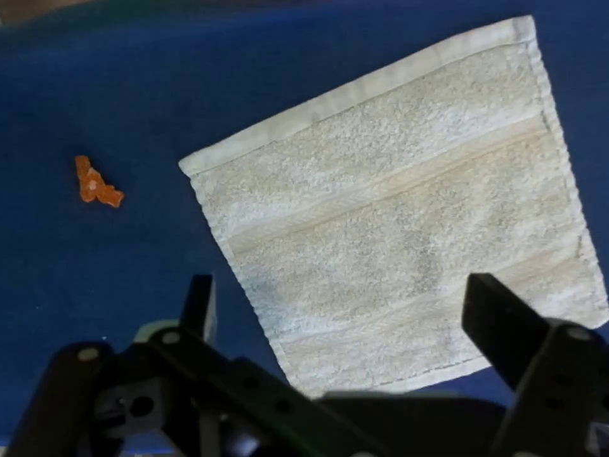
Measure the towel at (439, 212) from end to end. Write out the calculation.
True size ≈ 23.4 cm
Edges: (241, 285), (570, 165)
Size in the image = √((570 - 241)² + (285 - 165)²) = 350 px
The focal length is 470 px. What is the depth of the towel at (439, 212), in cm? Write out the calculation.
Distance from the camera = focal length × true size / size in the image = 470 × 23.4 / 350 = 31.4 cm
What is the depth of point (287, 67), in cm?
29.7
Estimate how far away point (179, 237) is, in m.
0.332
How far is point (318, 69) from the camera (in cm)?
29.7
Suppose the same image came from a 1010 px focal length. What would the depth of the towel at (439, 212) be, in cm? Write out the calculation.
Distance from the camera = focal length × true size / size in the image = 1010 × 23.4 / 350 = 67.5 cm
